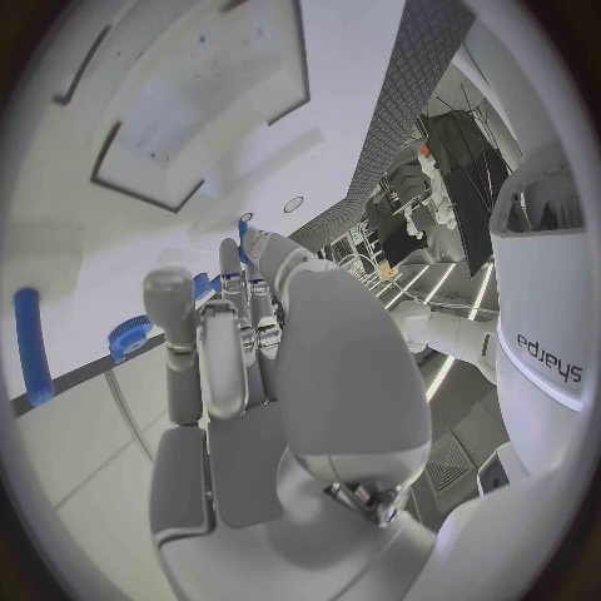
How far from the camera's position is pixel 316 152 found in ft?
0.350

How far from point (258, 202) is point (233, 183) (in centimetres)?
3.6

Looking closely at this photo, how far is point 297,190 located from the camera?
0.142 m

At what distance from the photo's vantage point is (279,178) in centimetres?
11.0

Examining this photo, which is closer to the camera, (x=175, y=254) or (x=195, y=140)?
(x=195, y=140)

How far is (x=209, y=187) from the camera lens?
0.077m

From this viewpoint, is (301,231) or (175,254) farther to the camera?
(301,231)

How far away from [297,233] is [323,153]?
171mm

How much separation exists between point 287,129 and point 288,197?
2.68 inches

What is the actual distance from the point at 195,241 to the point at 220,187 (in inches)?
1.92

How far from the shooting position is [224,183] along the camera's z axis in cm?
8.2

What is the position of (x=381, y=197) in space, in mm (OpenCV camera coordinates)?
(1032, -991, 1722)

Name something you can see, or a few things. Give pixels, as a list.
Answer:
- longer blue cylinder [30, 347]

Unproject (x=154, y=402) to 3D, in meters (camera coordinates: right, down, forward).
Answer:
(-0.794, 0.464, 0.684)

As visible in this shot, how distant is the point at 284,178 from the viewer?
11.4cm

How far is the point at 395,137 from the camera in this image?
134mm

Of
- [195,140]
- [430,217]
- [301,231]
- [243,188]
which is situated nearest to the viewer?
[195,140]

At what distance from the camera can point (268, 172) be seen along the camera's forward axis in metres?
0.097
